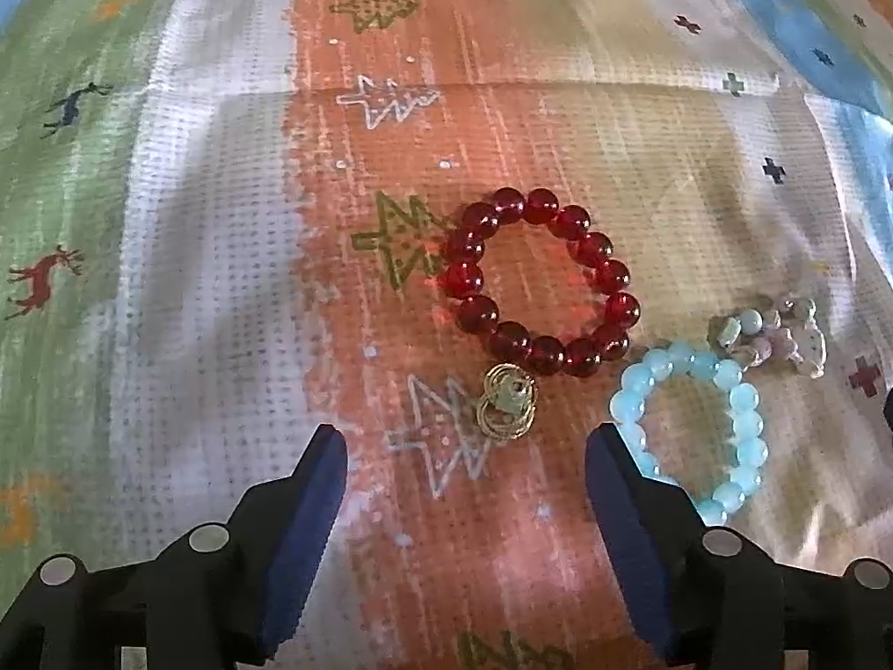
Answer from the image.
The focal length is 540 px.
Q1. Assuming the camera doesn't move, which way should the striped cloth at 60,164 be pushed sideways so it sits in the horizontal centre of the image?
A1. right

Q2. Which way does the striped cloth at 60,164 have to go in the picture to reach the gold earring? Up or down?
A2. down

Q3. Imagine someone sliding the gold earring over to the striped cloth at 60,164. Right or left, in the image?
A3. left

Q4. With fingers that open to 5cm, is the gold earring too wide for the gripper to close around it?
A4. no

